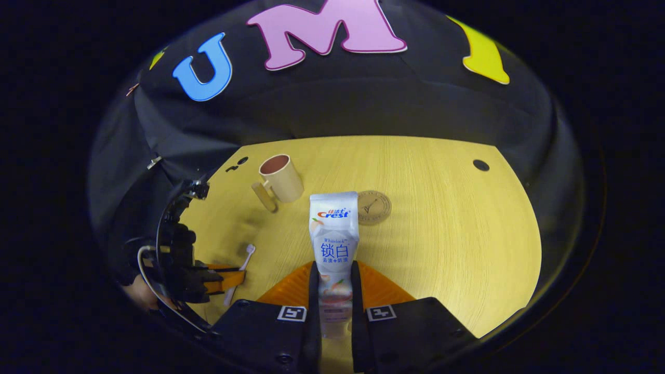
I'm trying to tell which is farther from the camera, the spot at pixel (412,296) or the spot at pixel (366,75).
The spot at pixel (366,75).
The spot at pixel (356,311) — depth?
0.065 m.
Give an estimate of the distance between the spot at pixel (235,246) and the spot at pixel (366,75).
0.581 m.
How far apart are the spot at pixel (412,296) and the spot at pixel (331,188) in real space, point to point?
0.356 m.
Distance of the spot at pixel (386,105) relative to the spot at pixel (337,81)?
0.157 m.
